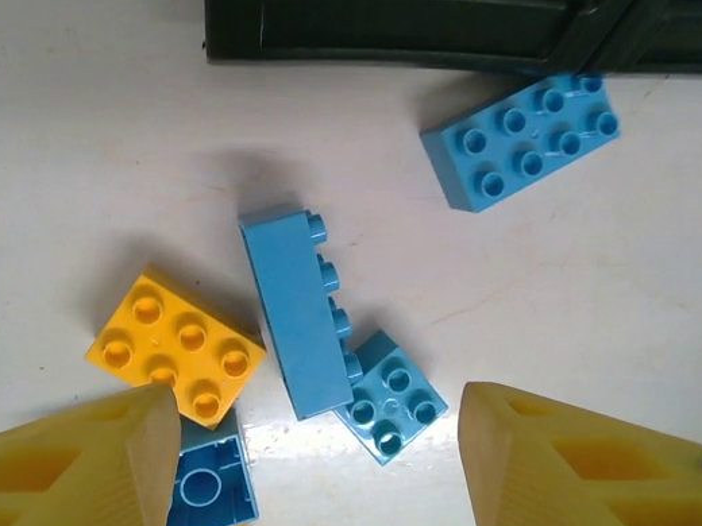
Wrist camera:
Q1. To extend this photo's scene beyond the gripper, continuing away from the yellow lego near (157, 339), should I add canvas on the right or left edge?
A1. right

Q2. Sweeping a vertical line from the image's left edge toward its right, would it reach the yellow lego near (157, 339) before the light blue lego near (397, 403)?
A2. yes

